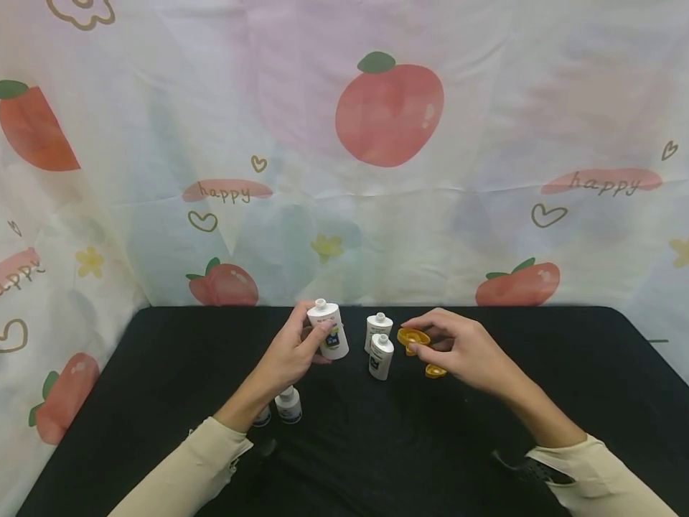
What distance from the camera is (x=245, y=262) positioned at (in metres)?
0.683

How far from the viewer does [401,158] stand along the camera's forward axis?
541 millimetres

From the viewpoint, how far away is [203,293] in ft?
2.350

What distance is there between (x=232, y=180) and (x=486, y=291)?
545 millimetres

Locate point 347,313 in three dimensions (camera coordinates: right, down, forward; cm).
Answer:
(0.5, 13.0, 74.0)

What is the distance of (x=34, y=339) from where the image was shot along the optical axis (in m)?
0.454

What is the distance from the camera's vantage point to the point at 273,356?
43.1 centimetres

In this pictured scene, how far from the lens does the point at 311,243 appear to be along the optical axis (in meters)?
0.642

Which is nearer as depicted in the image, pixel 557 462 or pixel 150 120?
pixel 557 462

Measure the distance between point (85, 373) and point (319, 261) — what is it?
47.4cm

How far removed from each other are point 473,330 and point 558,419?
12.3 centimetres

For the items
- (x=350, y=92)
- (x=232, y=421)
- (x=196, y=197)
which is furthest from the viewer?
(x=196, y=197)

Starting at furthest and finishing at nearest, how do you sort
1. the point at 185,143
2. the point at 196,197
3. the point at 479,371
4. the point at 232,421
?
the point at 196,197 → the point at 185,143 → the point at 479,371 → the point at 232,421

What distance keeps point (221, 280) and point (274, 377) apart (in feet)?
1.185

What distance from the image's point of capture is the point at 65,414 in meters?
0.511

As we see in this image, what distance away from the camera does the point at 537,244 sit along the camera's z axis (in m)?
0.669

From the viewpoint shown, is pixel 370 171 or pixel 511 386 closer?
pixel 511 386

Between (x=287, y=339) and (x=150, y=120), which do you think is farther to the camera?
(x=150, y=120)

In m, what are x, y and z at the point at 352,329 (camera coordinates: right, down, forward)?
(0.014, 0.156, 0.698)

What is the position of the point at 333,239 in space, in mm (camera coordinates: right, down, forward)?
(-21, -38, 632)

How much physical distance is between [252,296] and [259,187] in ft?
0.939

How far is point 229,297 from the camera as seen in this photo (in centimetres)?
73.5

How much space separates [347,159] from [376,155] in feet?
0.142
